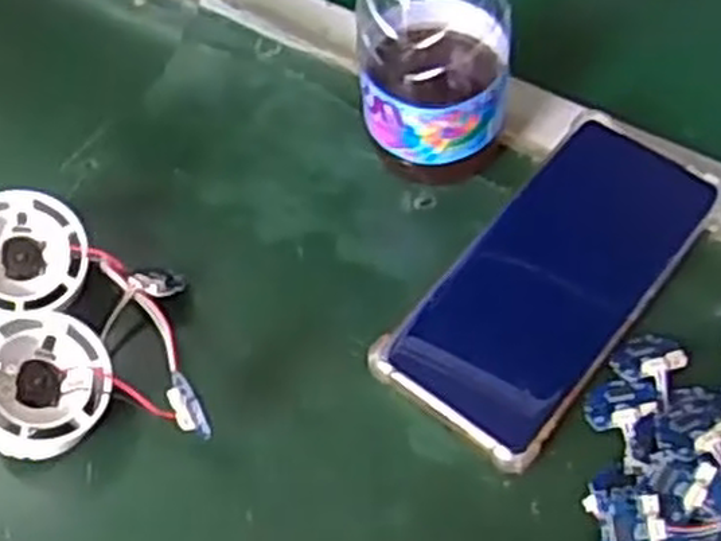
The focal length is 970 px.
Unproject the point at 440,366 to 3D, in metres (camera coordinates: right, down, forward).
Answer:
(0.033, 0.040, 0.399)

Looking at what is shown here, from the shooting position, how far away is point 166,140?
47.5 centimetres

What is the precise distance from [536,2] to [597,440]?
760 mm

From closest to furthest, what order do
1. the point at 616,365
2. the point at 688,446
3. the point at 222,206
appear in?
the point at 688,446
the point at 616,365
the point at 222,206

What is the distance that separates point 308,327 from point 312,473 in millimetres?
67

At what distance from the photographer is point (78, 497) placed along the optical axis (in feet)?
1.249

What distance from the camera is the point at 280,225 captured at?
448mm

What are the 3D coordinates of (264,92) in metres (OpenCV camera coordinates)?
(-0.048, -0.090, 0.487)

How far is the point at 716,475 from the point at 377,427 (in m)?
0.129

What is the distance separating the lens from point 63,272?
41.4 centimetres

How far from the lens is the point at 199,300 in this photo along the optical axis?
1.405 feet

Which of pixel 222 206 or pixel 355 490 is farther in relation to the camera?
pixel 222 206

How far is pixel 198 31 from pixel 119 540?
258mm

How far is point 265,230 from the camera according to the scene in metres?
0.446

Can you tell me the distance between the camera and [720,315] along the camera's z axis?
41.3 cm

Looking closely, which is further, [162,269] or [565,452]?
[162,269]

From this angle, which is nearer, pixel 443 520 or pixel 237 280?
pixel 443 520

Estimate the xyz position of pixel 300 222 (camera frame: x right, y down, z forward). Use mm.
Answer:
(-28, -22, 449)

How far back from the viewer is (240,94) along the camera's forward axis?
1.599ft

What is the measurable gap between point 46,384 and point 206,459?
0.228 ft

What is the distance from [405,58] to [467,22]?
57mm

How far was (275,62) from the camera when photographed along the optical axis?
49.3 centimetres

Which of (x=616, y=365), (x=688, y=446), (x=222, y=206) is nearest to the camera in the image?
(x=688, y=446)
